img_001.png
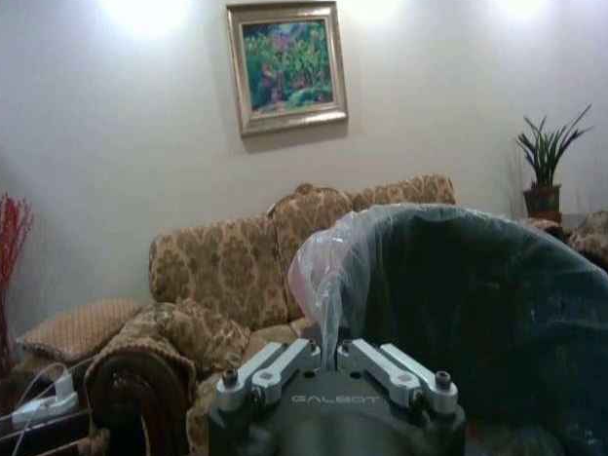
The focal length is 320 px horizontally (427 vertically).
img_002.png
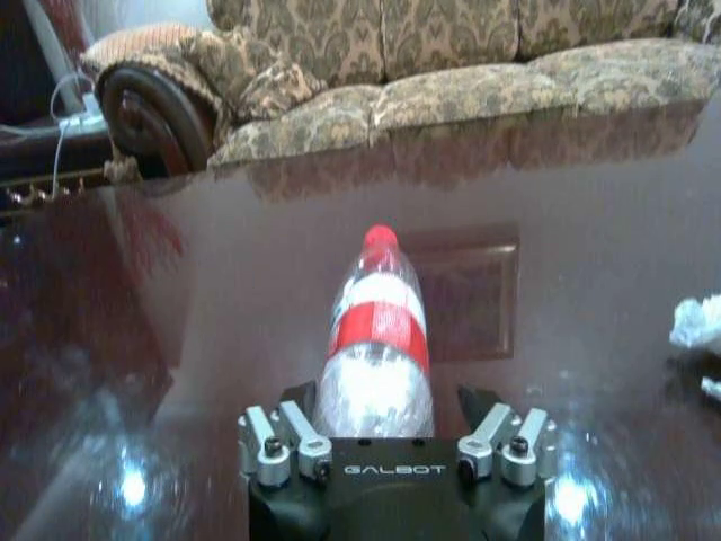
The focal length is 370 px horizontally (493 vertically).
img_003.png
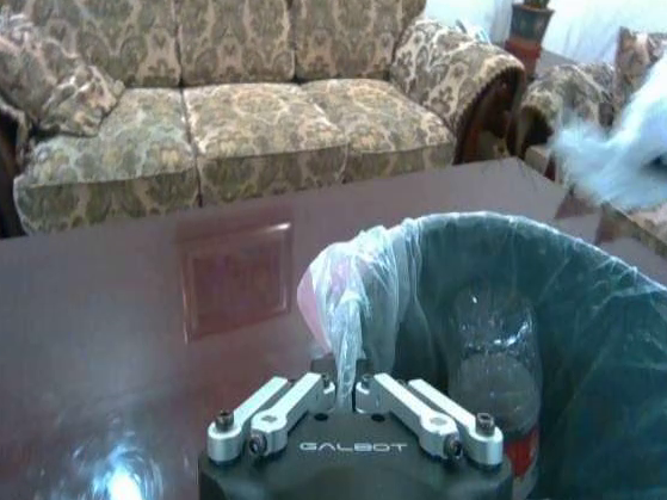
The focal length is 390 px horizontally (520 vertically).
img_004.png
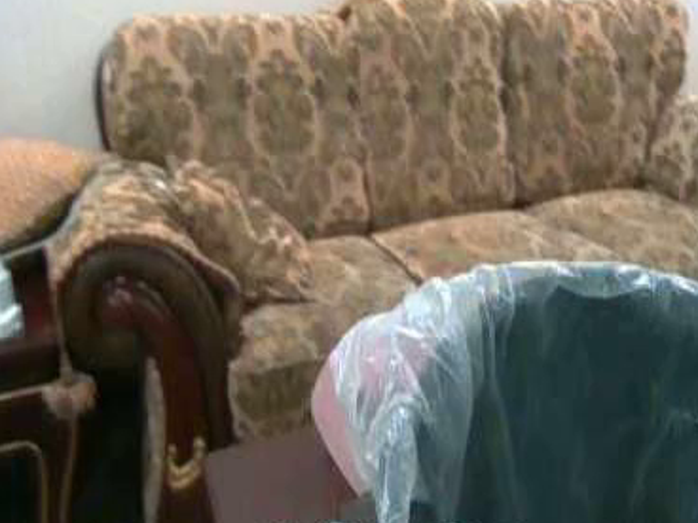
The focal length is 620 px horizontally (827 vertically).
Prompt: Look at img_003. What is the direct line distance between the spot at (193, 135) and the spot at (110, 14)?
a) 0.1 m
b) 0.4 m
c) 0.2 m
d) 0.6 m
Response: d

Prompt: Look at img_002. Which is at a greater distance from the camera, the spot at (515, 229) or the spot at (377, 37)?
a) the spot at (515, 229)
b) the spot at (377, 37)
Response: b

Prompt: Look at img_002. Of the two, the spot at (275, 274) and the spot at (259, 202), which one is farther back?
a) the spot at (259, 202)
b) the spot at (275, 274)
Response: a

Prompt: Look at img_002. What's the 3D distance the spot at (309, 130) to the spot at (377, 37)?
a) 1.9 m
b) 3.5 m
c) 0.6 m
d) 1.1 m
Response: c

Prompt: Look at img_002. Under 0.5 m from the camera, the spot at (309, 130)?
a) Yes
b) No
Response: b

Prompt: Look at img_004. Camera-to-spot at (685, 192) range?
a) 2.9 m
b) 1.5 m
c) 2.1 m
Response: c

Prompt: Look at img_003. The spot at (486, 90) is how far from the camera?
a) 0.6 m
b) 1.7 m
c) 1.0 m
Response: b

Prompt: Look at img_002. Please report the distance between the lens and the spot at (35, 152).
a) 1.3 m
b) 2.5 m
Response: a

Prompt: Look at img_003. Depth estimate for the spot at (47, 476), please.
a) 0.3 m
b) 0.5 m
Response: b

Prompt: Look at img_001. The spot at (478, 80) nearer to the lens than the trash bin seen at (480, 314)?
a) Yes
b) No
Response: b

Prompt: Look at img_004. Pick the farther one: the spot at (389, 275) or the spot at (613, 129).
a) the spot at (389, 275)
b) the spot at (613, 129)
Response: b

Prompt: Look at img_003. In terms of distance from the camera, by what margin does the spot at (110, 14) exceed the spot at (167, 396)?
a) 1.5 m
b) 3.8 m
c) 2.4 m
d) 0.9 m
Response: d

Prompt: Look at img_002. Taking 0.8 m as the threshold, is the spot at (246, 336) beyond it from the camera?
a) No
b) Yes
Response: a

